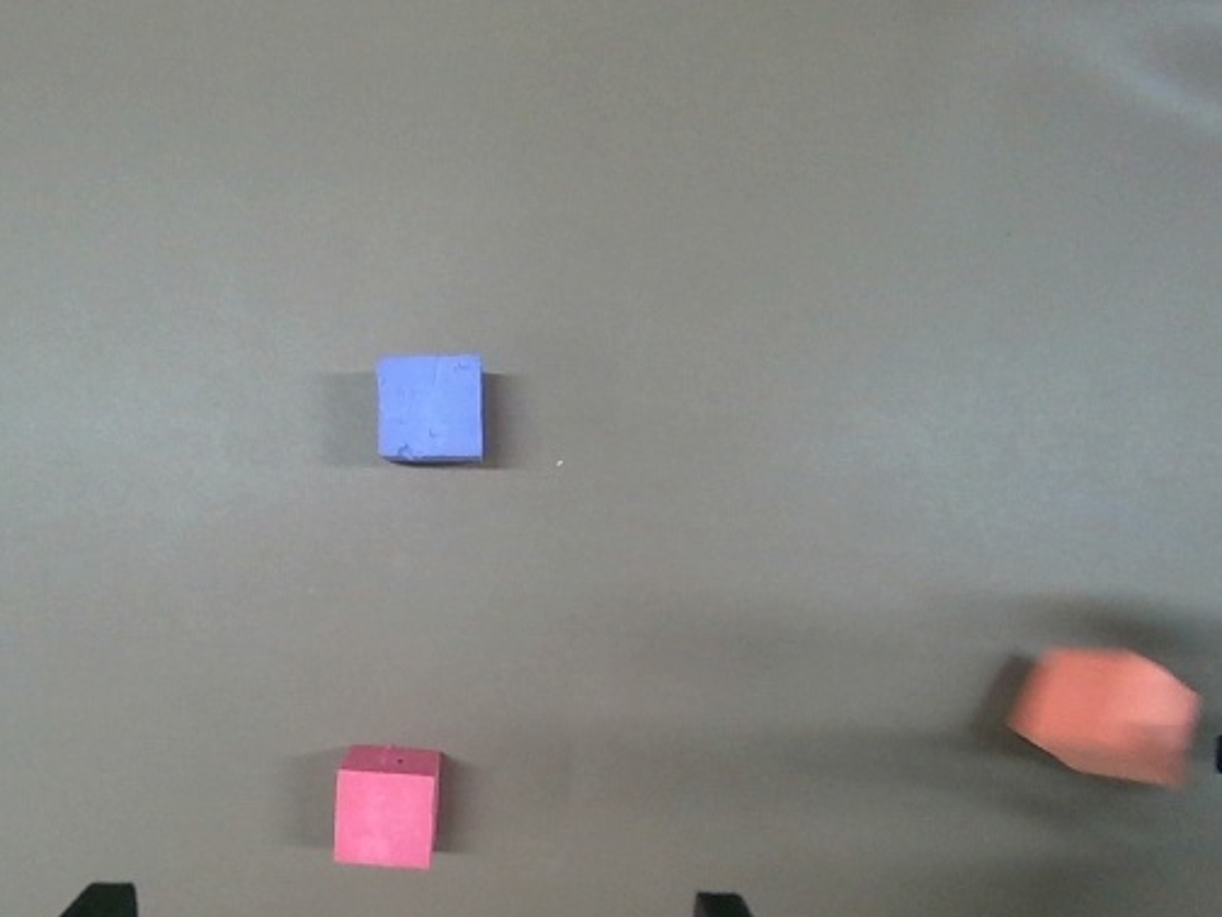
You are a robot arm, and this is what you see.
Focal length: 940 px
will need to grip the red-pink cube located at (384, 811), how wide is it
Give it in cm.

Something like 5.9 cm.

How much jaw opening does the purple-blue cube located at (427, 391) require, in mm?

About 60 mm, judging by the image.

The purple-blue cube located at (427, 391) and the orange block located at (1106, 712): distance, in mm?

Somewhere around 434 mm.

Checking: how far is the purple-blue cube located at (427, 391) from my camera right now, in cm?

55.2 cm or so.

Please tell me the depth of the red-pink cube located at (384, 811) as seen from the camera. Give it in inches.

Depth: 22.6 in.

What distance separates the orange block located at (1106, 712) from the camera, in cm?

53.7 cm.

